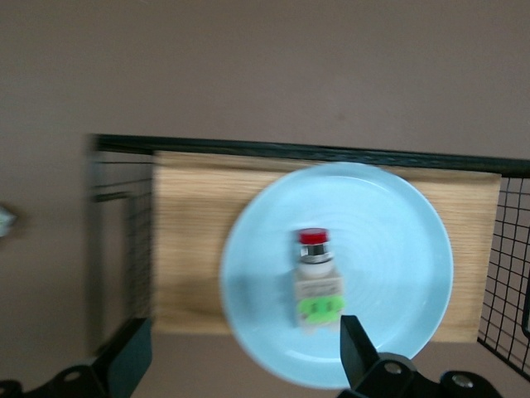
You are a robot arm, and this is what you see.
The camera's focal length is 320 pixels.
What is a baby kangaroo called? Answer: A joey
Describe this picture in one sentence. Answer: A small bottle with a red top and a green label sits on a light blue plate, which rests over a wooden board and a black wire basket, with dark gripper fingers at the bottom edge.
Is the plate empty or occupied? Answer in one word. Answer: Occupied
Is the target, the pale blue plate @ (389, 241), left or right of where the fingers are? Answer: Right
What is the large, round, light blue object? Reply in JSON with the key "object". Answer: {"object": "plate"}
